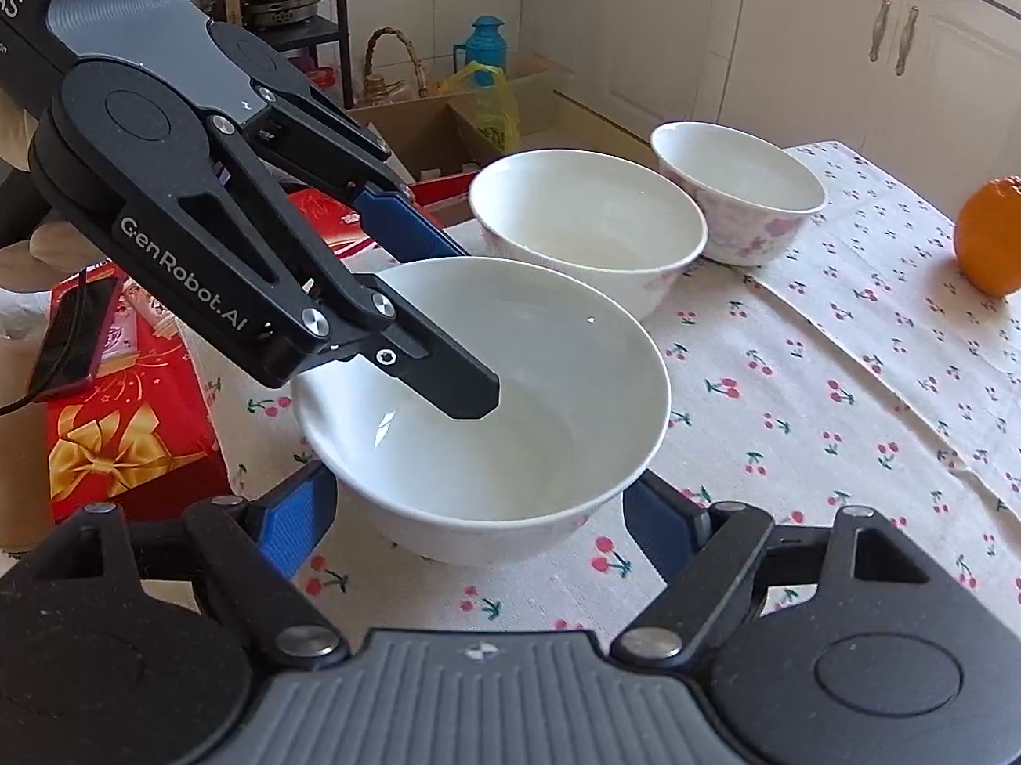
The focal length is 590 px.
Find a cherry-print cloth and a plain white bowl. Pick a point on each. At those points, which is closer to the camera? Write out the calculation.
Cherry-print cloth: at (846, 370), depth ≈ 27.0 cm
Plain white bowl: at (599, 218), depth ≈ 30.8 cm
Compare the depths: 27.0 < 30.8
Closer to the camera: cherry-print cloth
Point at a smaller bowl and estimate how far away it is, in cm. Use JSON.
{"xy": [755, 215], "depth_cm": 27.7}
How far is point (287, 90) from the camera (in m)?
0.177
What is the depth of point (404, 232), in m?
0.199
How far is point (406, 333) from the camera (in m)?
0.147
